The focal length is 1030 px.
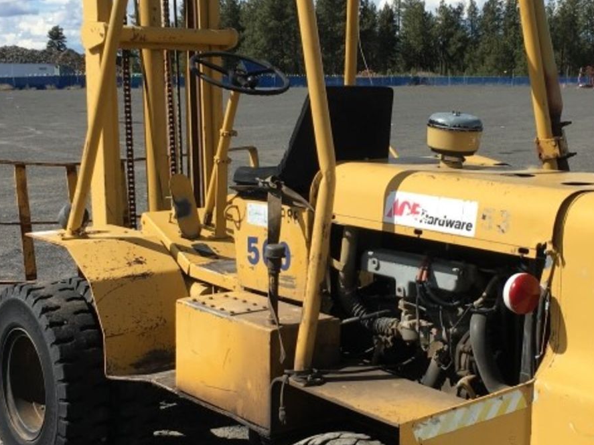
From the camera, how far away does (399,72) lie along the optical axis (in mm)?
76360

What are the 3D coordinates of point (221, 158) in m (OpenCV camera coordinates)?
(-0.39, -0.33, 5.32)

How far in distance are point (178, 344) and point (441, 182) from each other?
4.89 ft

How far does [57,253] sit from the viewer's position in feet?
35.7

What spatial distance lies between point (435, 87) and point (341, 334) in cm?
6358

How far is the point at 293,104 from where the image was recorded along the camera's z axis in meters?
42.0

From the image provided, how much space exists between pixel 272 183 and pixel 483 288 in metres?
0.94

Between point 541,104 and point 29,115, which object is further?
point 29,115

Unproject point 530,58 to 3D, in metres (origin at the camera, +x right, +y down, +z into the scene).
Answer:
(1.02, -0.72, 4.44)

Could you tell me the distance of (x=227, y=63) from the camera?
16.7 feet

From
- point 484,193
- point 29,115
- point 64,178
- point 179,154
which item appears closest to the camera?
point 484,193

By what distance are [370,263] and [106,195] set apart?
2213mm

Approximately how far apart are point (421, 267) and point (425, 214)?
0.73 ft

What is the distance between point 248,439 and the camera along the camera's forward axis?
18.5 ft

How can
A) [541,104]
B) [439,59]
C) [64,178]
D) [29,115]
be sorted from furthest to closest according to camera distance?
[439,59] > [29,115] > [64,178] > [541,104]

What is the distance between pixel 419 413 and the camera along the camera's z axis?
348cm

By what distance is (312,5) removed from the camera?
3766 mm

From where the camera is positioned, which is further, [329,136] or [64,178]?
[64,178]

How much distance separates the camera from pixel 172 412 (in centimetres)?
608

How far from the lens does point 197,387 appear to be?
4.41 metres

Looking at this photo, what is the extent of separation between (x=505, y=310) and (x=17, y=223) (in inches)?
135

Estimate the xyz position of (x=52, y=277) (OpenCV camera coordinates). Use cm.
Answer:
(-222, 50, 953)

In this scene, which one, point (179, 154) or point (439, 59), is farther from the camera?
point (439, 59)
